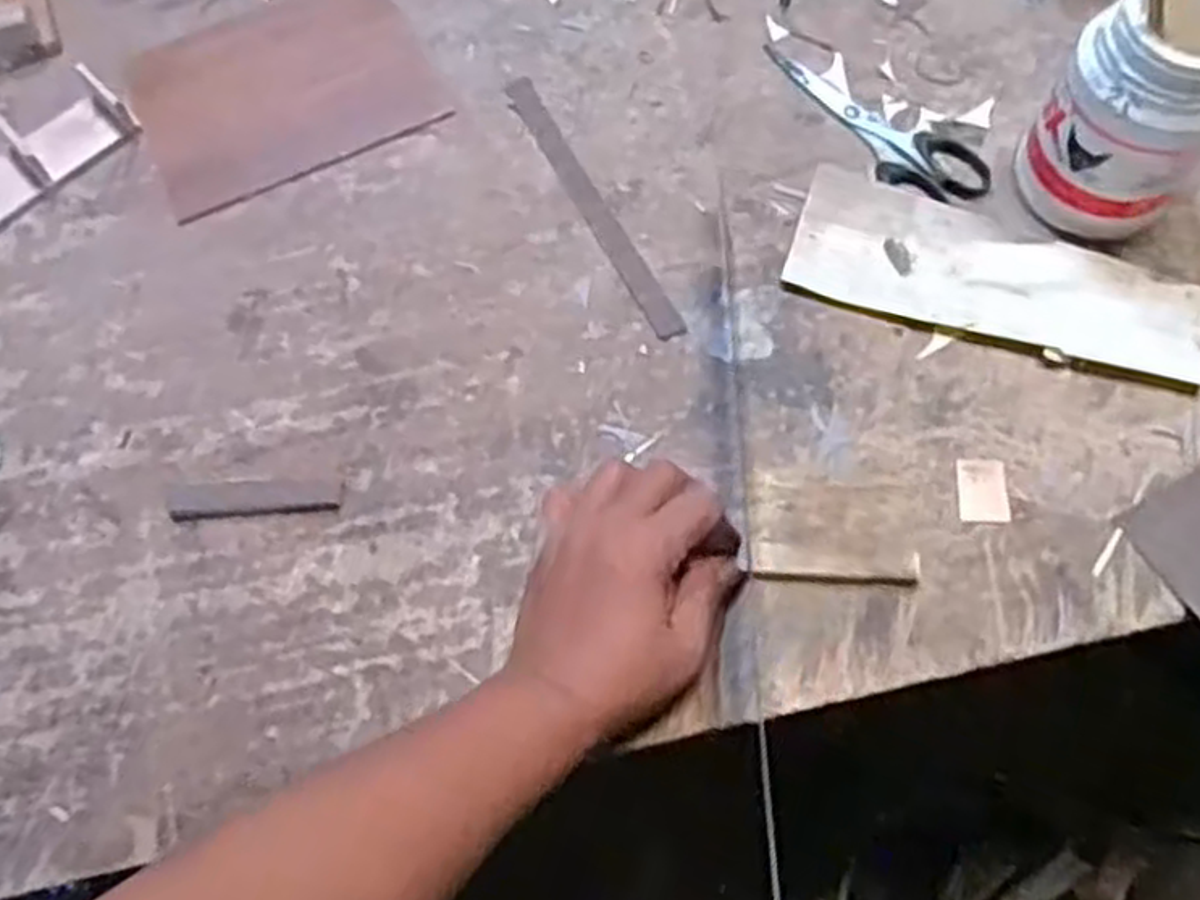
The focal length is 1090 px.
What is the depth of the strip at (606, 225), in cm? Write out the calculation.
Opposite edges: (512, 81), (676, 339)
Physical span ≈ 17.3 cm
Span in the image = √((676 - 512)² + (339 - 81)²) = 306 px
Depth = focal length × physical span / span in the image = 1090 × 17.3 / 306 = 61.6 cm
